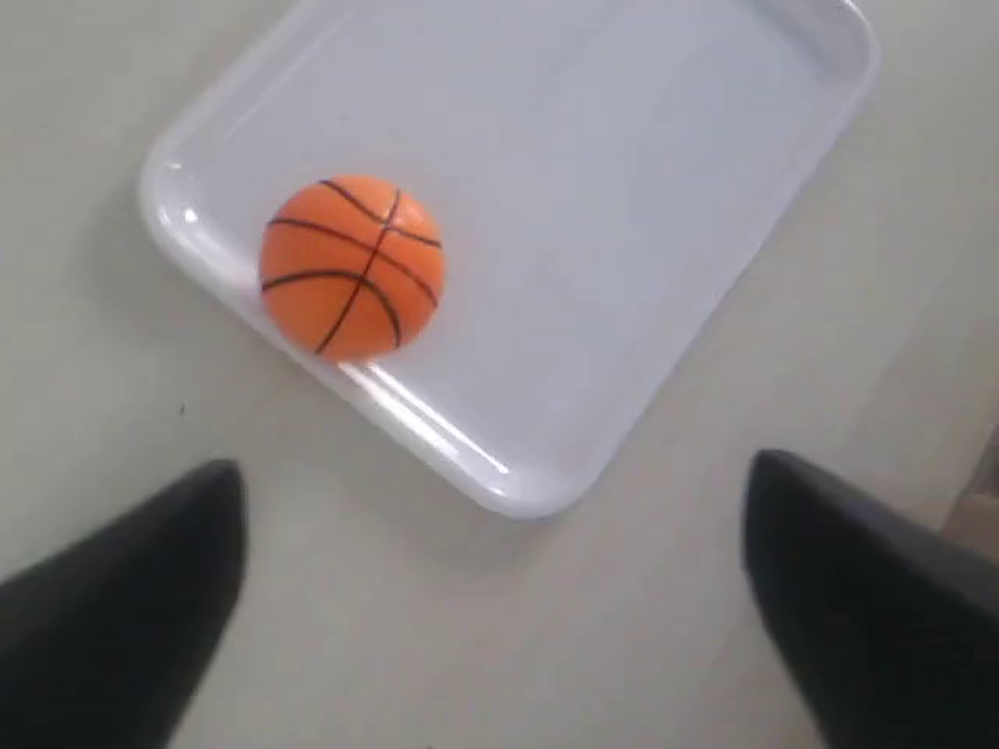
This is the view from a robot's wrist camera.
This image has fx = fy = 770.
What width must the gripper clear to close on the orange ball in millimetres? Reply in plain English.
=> 58 mm or so.
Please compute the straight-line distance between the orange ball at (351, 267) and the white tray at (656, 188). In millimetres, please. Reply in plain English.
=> Estimated: 136 mm.
